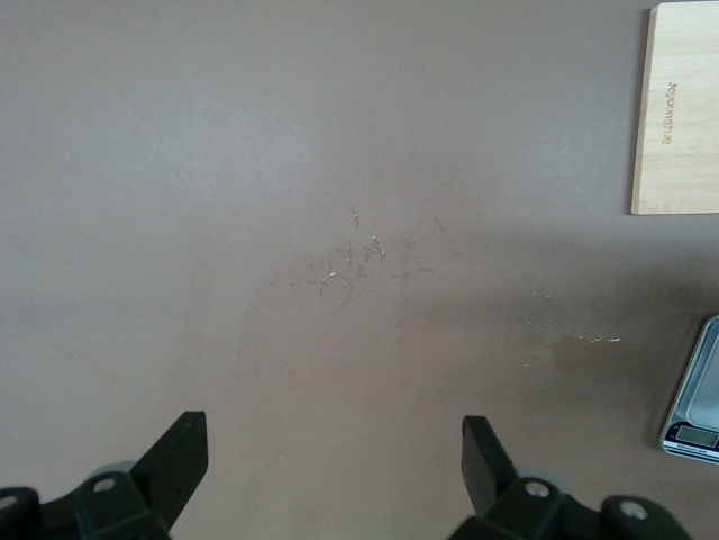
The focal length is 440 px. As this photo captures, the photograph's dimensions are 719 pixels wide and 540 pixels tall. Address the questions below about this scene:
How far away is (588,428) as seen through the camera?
24.05 inches

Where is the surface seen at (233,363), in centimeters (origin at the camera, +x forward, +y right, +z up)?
(60.9, -18.2, -12.5)

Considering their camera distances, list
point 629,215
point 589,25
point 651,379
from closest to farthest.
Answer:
1. point 589,25
2. point 629,215
3. point 651,379

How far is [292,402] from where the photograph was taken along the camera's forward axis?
2.024ft

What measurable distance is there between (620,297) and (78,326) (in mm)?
744

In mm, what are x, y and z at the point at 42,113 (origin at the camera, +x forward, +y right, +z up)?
(553, -411, 207)

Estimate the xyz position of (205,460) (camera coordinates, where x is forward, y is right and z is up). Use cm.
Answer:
(15.1, -5.5, -6.5)

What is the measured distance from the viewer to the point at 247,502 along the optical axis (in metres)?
0.650

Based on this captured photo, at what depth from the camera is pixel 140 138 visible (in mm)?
556

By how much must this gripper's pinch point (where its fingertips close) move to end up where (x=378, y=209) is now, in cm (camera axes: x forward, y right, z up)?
(39.9, 3.0, 14.6)

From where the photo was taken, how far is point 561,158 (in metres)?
0.544

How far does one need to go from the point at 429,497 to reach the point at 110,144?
2.160 feet

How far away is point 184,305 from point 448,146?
40.9 centimetres

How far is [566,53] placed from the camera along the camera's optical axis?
522 mm

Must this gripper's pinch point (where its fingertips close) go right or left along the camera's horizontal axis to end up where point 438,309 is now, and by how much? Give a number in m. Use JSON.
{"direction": "right", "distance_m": 0.112}

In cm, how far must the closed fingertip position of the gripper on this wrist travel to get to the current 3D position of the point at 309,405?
47.4

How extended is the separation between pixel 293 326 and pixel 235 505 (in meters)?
0.298

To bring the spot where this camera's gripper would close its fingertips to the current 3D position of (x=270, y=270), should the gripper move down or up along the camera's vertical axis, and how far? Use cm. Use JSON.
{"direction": "up", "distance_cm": 6.8}

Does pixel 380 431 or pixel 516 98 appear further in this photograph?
pixel 380 431

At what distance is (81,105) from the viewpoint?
55.0cm

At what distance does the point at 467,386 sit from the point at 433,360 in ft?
0.204

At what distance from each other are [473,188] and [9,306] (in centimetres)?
65.5

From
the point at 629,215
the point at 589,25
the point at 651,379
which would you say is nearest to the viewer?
the point at 589,25

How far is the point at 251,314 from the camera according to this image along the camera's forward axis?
0.595 meters

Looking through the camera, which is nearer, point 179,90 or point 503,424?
point 179,90

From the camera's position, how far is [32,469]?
65.0 centimetres
